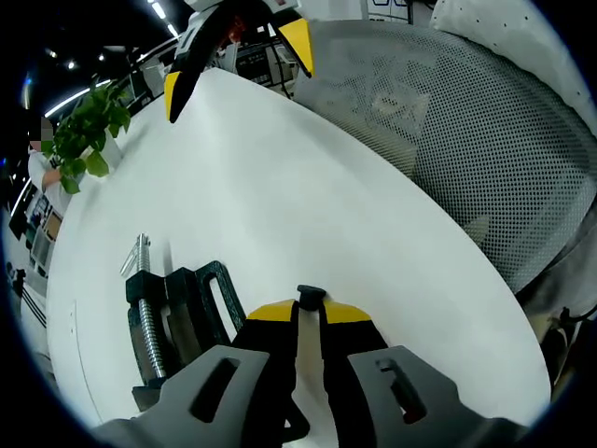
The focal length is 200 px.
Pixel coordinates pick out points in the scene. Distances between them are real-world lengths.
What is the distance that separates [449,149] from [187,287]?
0.259 m

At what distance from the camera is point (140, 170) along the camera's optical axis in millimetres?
298

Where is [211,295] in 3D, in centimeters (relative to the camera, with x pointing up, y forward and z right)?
(-6.1, 13.4, -7.5)

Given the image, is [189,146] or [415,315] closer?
[415,315]

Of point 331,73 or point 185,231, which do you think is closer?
point 185,231

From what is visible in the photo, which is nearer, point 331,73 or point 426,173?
point 426,173

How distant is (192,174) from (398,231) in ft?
0.861

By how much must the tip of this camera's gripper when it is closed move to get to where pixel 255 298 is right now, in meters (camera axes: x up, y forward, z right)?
(-0.001, 0.018, -0.041)

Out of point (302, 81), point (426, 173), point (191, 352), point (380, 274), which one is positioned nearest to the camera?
point (191, 352)

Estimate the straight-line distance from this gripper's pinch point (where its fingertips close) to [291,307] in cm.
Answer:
2.4

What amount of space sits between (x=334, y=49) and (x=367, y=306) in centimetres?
30.7

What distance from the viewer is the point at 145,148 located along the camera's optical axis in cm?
36.3

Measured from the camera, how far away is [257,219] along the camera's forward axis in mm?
175

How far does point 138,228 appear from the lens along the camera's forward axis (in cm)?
19.9

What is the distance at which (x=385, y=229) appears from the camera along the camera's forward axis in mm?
152

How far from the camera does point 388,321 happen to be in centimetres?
11.1

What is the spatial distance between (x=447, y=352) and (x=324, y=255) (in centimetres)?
12.3

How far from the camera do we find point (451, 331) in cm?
9.4

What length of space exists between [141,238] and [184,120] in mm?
413

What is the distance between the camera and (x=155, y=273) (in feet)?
0.509

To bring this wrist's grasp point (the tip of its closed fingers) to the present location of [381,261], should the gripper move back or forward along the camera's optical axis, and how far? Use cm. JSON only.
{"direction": "forward", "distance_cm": 2.1}

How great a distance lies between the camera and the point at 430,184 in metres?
0.178

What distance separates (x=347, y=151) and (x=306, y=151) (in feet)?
0.157

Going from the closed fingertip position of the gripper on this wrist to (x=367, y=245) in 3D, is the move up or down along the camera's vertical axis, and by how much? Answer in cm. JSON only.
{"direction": "up", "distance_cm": 3.7}

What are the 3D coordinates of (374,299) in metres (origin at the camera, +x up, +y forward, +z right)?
(-0.056, 0.122, 0.047)

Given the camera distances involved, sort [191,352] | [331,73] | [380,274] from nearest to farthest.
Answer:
[191,352] → [380,274] → [331,73]

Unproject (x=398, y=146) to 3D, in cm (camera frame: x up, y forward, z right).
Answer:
(7.9, 19.1, 10.2)
